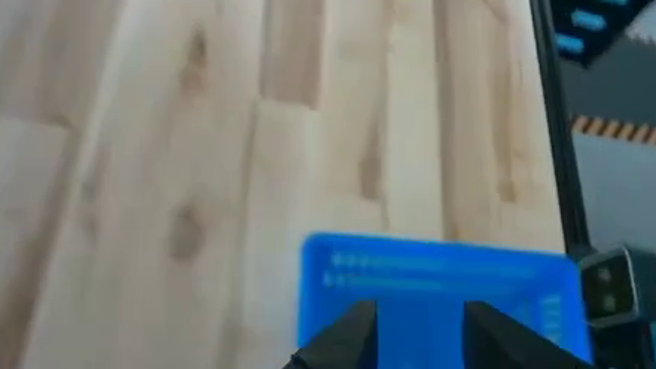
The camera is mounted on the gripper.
Counting only the direction the gripper points, the basket @ (426,286) is ahead of the jaw tips by 6.3 inches.
